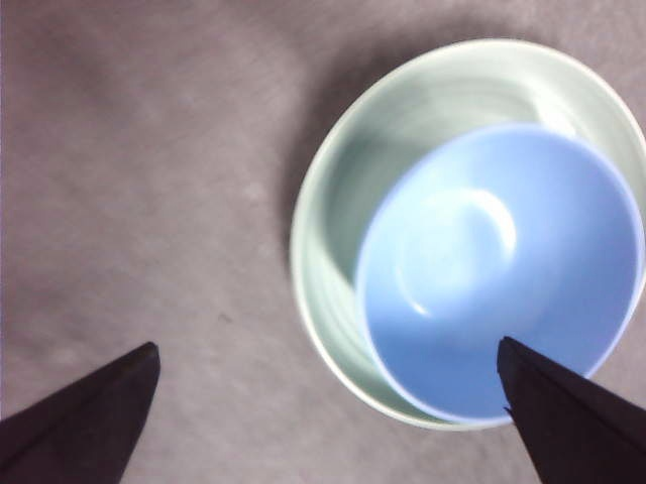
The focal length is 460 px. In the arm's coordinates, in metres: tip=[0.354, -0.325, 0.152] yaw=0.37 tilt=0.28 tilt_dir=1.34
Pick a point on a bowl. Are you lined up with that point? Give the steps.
Bowl: pixel (495, 273)
Spot straight below the gripper: (299, 277)
Offset right in the image ≈ 0.111 m
Offset up in the image ≈ -0.006 m
Image right, in the arm's axes = (cos(yaw), sin(yaw)) = (cos(0.37), sin(0.37)) = (0.932, 0.362)
Image up, in the arm's axes = (-sin(yaw), cos(yaw)) = (-0.362, 0.932)
Move = offset right × image right + offset up × image up = 0.111 × (0.932, 0.362) + (-0.006) × (-0.362, 0.932) = (0.106, 0.035) m
New position = tip + move = (0.354, -0.325) + (0.106, 0.035) = (0.460, -0.290) m
Length of the move = √(0.106² + 0.035²) = 0.112 m
Lined up (within 0.02 m)? 0.112 ≥ 0.02, so no
